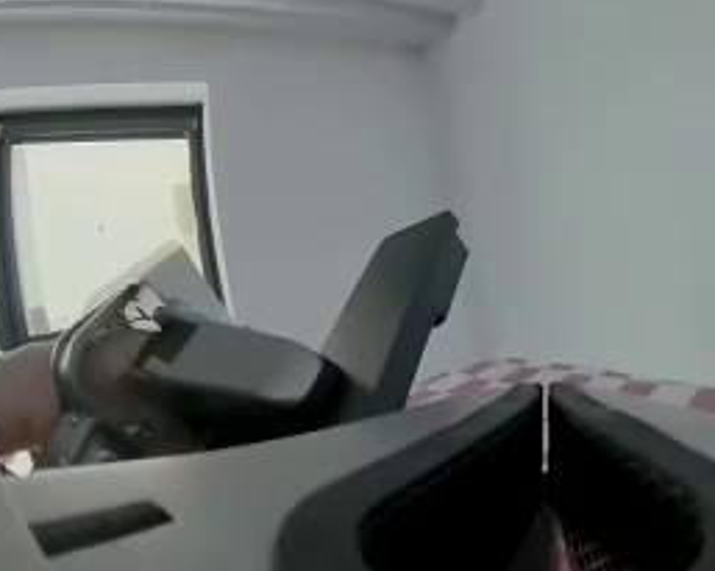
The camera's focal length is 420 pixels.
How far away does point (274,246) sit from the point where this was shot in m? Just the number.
1.84
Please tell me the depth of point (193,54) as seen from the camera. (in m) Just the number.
1.65
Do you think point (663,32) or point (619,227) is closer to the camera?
point (663,32)
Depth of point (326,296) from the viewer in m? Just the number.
1.93
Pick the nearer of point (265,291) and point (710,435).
point (710,435)
